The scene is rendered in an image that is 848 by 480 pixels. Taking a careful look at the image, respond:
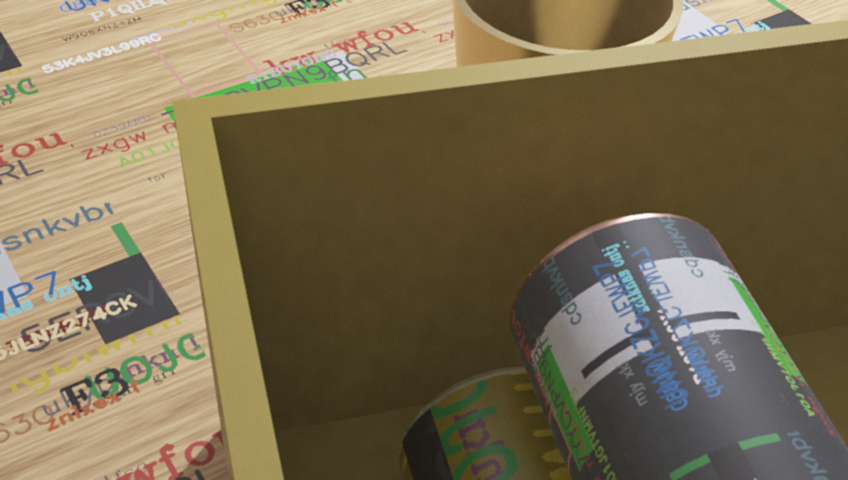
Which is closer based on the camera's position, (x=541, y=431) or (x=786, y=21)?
(x=541, y=431)

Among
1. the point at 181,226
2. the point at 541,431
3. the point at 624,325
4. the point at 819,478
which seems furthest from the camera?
the point at 181,226

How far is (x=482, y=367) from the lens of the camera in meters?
0.321

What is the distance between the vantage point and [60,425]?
1.045 feet

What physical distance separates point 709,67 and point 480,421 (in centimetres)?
10.1

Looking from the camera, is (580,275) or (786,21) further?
(786,21)

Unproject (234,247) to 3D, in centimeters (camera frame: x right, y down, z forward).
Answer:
(-3.6, 0.1, 20.5)

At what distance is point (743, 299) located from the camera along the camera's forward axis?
229 mm

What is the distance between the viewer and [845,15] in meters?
0.500

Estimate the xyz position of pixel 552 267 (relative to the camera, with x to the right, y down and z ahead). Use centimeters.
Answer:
(2.8, 0.6, 23.9)

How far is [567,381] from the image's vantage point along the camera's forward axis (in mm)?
226

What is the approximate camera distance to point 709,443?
0.199 meters

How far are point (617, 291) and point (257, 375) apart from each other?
3.22 inches

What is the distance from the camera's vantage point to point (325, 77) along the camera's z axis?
44.8cm

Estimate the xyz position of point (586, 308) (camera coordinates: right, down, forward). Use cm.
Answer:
(3.4, 1.4, 22.8)

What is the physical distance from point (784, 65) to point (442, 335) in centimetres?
11.6

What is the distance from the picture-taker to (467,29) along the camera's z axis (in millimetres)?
321

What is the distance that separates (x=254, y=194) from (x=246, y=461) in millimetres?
93

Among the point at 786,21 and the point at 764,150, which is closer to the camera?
the point at 764,150

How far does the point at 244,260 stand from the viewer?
0.870 feet

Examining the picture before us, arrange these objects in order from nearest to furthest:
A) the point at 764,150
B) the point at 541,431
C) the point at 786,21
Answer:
1. the point at 541,431
2. the point at 764,150
3. the point at 786,21

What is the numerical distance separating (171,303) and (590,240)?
0.169 metres

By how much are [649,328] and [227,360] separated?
0.086 m
